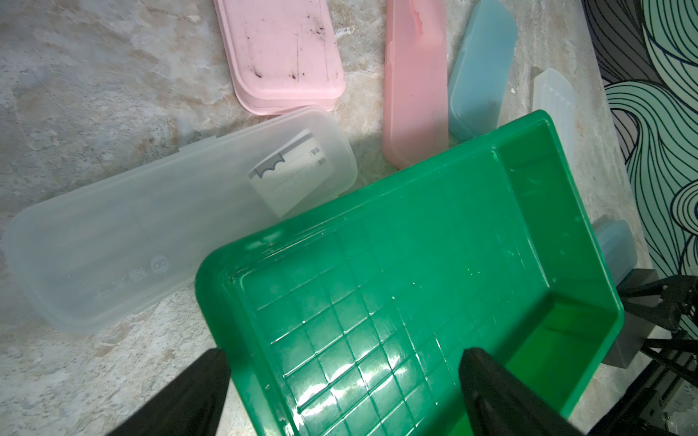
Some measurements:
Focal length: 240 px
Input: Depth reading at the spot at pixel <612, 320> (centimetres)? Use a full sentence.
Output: The camera is separated from the spot at pixel <612, 320> by 25.6 centimetres.
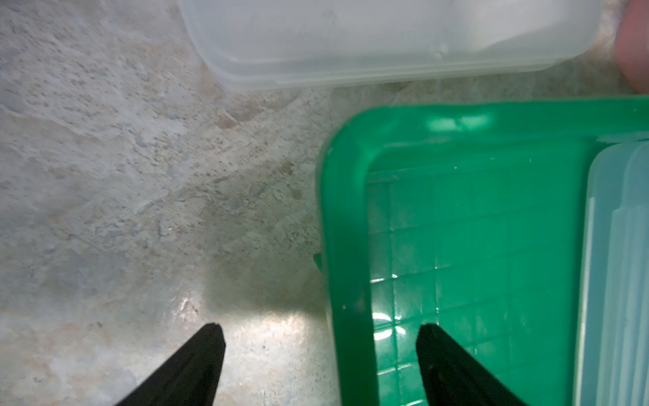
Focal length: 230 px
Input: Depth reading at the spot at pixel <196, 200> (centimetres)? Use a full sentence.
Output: The camera is separated from the spot at pixel <196, 200> by 10.8 centimetres.
